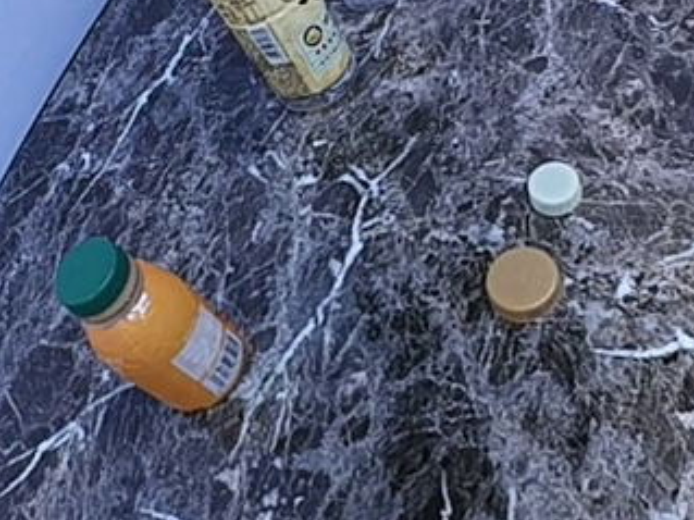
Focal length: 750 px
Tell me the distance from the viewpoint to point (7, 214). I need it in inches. 23.7 in.
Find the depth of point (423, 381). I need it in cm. 38.3 cm.
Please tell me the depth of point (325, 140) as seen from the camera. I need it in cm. 50.2 cm.
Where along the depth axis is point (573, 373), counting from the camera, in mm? 355 mm.
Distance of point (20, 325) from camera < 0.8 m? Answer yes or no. Yes.
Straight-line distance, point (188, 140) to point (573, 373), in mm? 341 mm.
